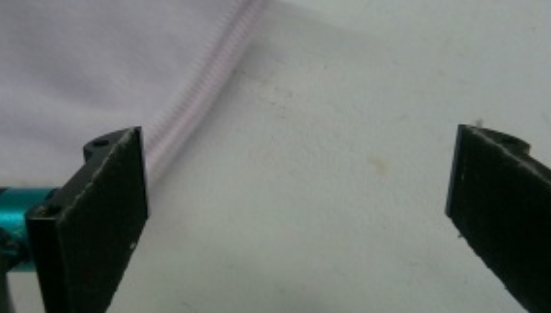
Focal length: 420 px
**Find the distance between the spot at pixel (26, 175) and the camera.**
around 180 millimeters

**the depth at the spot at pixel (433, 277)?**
around 154 millimeters

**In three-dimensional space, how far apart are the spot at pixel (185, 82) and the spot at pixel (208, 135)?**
around 29 millimeters

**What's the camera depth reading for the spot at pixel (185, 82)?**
around 203 millimeters

